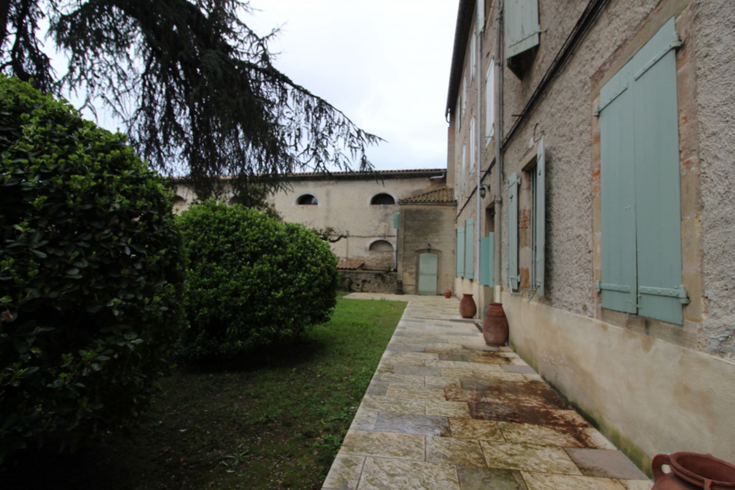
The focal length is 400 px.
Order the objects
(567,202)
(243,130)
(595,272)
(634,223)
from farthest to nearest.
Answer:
(243,130)
(567,202)
(595,272)
(634,223)

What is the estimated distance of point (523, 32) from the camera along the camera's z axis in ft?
17.0

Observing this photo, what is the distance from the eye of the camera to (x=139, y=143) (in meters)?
4.99

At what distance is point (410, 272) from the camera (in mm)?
17101

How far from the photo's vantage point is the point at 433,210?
55.9 feet

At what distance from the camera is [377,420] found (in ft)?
10.6

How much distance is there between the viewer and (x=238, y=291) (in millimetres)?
4350

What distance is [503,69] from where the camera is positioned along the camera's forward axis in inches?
275

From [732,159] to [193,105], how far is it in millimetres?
5111

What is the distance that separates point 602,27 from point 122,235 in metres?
3.78

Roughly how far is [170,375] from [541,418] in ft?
9.48

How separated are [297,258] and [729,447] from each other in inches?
158

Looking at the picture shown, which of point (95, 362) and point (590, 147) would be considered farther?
point (590, 147)

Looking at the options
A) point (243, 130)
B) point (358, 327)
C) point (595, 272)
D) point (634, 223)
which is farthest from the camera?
point (358, 327)

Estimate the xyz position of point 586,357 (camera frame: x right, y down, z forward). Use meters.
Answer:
(1.85, 0.95, 3.35)

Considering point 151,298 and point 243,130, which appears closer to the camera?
point 151,298

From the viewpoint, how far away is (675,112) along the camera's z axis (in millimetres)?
2210

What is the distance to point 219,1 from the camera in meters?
4.96

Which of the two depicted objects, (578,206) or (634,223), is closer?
(634,223)

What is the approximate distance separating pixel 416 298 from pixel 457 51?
28.3 feet

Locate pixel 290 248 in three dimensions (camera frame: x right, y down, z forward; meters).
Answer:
(-0.90, 0.05, 4.79)

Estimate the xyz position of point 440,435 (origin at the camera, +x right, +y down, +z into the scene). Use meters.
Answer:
(0.54, 1.42, 2.97)

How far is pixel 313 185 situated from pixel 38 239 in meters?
21.4
